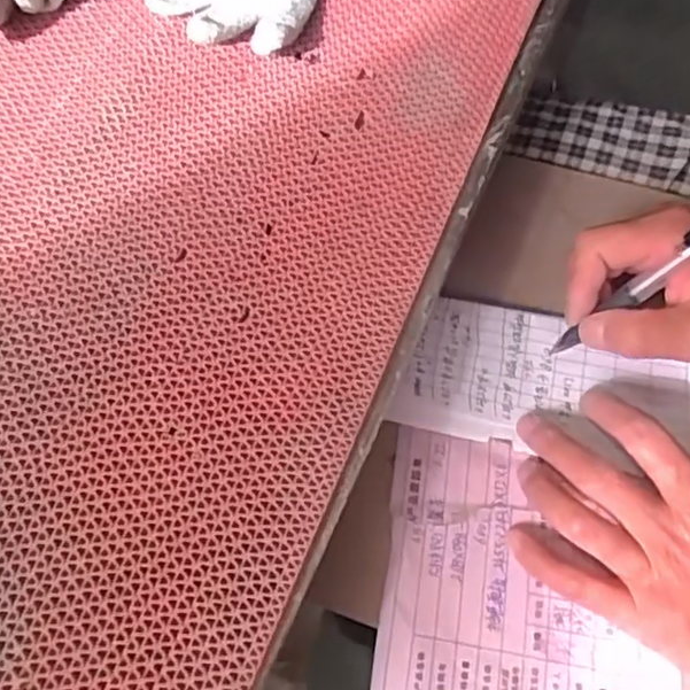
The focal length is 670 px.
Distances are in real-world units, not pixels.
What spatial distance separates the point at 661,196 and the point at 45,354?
36.8 centimetres

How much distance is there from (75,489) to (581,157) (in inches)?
13.66

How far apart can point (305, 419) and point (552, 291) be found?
18.0 centimetres

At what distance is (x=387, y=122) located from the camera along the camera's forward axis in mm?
362

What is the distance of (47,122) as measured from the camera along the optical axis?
367 millimetres

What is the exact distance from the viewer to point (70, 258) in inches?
13.37

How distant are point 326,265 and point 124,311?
102 millimetres

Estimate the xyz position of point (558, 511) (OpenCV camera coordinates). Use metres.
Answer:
(0.101, 0.077, 0.325)

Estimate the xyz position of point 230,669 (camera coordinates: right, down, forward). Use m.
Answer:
(-0.045, 0.127, 0.277)

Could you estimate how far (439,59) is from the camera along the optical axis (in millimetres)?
372

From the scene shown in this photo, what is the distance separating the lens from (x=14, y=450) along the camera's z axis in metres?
0.31

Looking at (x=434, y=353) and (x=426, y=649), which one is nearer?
(x=426, y=649)

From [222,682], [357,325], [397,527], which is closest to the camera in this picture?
[222,682]

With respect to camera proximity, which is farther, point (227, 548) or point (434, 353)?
point (434, 353)

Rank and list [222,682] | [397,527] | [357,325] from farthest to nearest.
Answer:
1. [397,527]
2. [357,325]
3. [222,682]

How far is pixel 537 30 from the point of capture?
38.2 centimetres

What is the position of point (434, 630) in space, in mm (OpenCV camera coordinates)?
(44, 140, 345)

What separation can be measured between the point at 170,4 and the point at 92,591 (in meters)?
0.32

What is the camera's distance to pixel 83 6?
39.0 centimetres

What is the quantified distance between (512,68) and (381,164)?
0.323 feet

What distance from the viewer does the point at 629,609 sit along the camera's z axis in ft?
1.05

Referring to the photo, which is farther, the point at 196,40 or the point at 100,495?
the point at 196,40

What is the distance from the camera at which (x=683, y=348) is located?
32.1 centimetres
